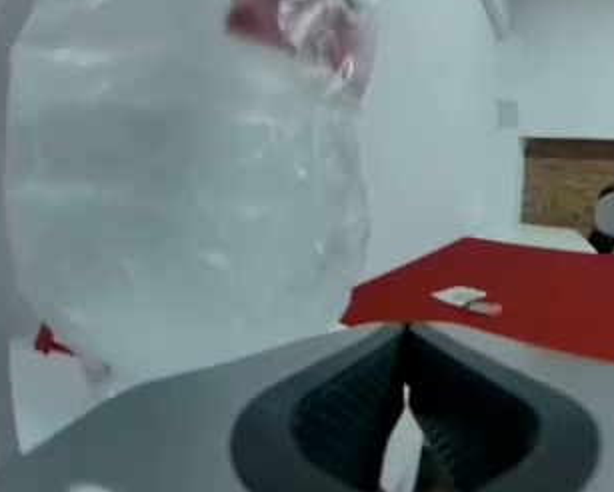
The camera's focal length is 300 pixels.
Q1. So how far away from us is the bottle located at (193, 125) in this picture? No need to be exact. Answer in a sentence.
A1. The camera sees the bottle located at (193, 125) at a depth of 12 centimeters.

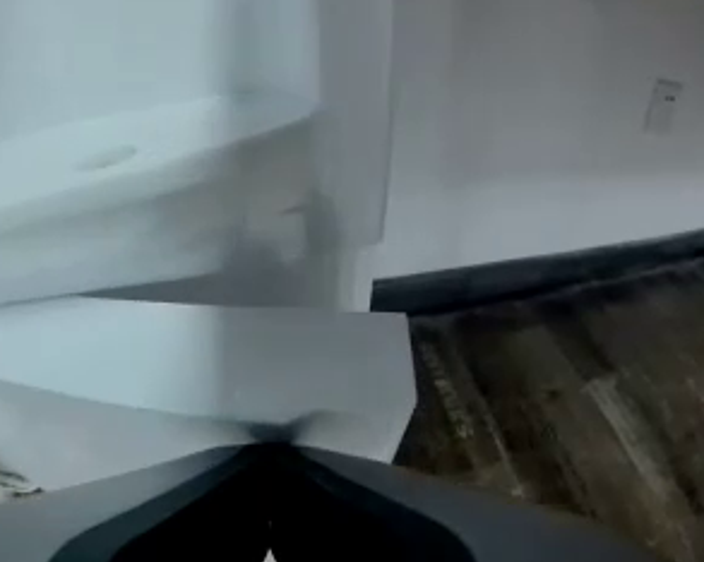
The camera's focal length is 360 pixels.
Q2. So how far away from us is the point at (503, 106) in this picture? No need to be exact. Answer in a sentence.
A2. The camera sees the point at (503, 106) at a depth of 43 centimeters.

